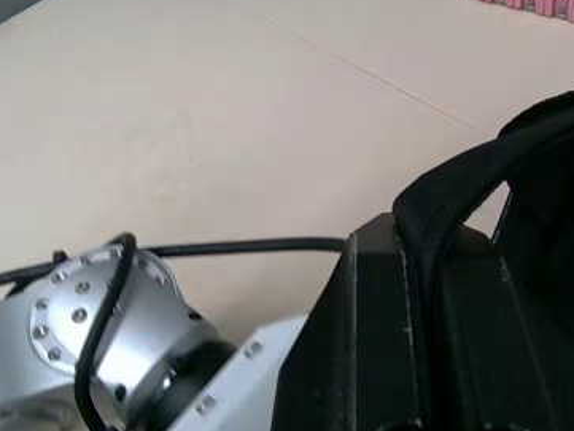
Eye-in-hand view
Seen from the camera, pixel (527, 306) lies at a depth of 6.6 centimeters.
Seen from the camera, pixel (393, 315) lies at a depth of 6.5 centimeters.
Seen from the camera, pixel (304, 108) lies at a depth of 42.7 centimeters.
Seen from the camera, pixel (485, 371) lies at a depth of 6.0 centimeters.
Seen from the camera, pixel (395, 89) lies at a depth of 41.4 centimeters.
